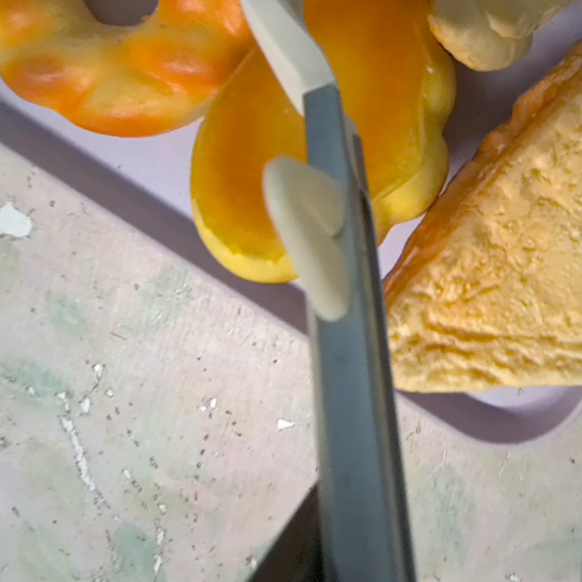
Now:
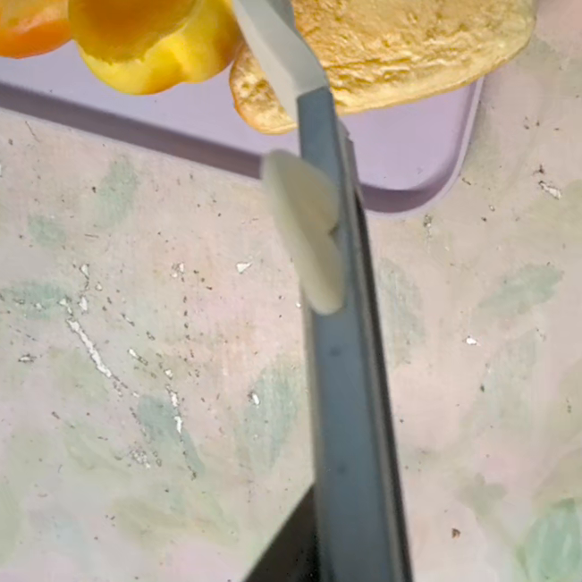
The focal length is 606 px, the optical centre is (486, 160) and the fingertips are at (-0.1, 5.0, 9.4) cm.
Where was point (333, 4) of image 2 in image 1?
[522, 260]
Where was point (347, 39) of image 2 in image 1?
[526, 307]
